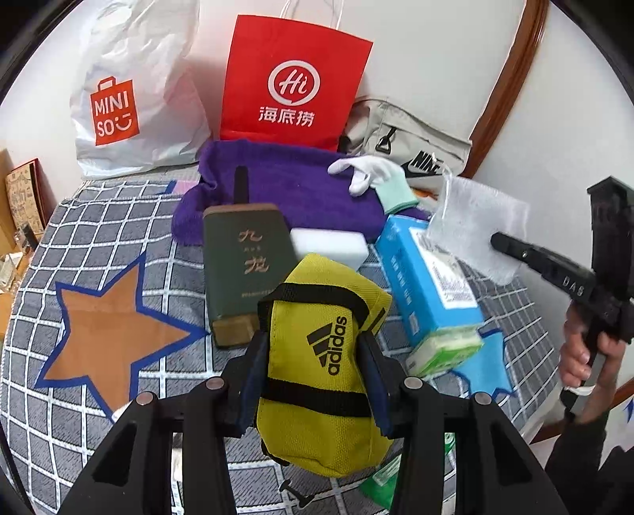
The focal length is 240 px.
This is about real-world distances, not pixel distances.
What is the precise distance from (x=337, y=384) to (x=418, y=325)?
16.1cm

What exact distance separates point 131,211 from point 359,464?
0.353 metres

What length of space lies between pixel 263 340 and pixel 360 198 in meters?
0.338

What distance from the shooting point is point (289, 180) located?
1.209 feet

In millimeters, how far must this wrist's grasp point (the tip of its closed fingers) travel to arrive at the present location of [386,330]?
142

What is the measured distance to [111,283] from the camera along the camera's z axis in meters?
0.185

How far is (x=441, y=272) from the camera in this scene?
24.3 cm

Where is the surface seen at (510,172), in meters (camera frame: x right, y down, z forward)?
(0.609, -0.317, 0.520)

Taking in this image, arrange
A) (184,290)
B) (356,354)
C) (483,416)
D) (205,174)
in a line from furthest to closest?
(205,174) → (184,290) → (356,354) → (483,416)

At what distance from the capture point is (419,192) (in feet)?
1.643

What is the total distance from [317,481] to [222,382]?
0.143m

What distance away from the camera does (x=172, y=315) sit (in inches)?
7.45

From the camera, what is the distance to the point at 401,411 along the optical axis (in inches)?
2.67

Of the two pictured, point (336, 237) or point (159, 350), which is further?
point (336, 237)

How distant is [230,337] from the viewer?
0.176 m

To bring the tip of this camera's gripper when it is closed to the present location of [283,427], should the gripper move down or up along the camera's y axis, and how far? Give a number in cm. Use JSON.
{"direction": "down", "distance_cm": 3.4}

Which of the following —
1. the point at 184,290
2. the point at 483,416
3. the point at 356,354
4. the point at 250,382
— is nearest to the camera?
the point at 483,416

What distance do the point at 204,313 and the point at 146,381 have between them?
0.082 m

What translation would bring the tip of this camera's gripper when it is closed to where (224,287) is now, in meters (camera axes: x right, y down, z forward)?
(-0.061, -0.026, 0.030)

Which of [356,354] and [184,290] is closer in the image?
[356,354]

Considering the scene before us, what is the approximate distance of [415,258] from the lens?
249mm

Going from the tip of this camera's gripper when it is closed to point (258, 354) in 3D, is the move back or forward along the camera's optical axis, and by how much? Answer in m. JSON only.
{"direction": "back", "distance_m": 0.034}

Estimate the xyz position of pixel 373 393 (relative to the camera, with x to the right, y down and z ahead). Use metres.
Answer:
(0.023, 0.046, 0.085)

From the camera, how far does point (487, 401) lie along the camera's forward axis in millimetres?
61

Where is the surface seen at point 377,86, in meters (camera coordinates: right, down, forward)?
(0.143, -0.425, 0.414)

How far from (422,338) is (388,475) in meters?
0.137

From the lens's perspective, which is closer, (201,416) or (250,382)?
(201,416)
